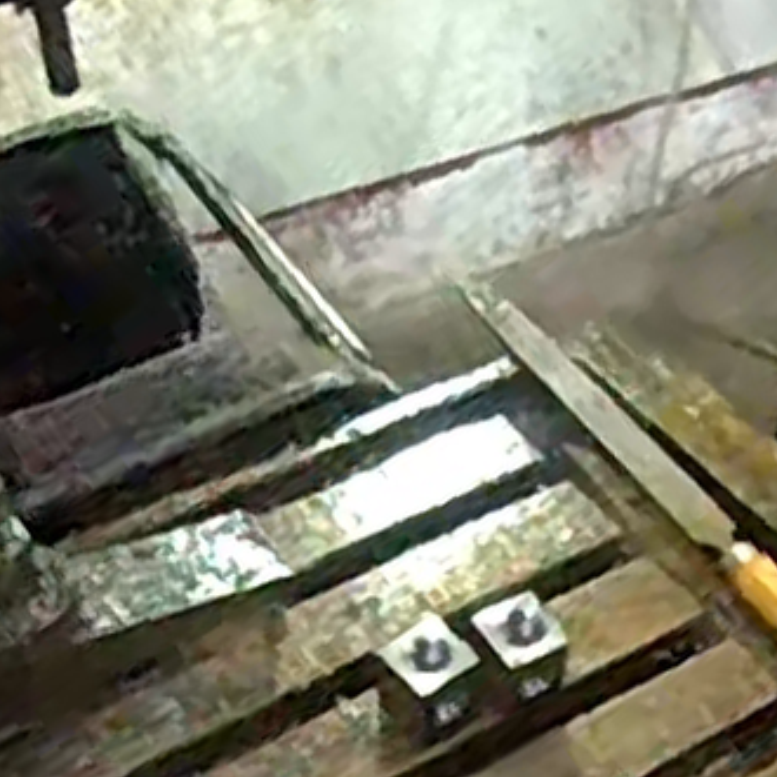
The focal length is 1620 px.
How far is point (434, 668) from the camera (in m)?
0.536
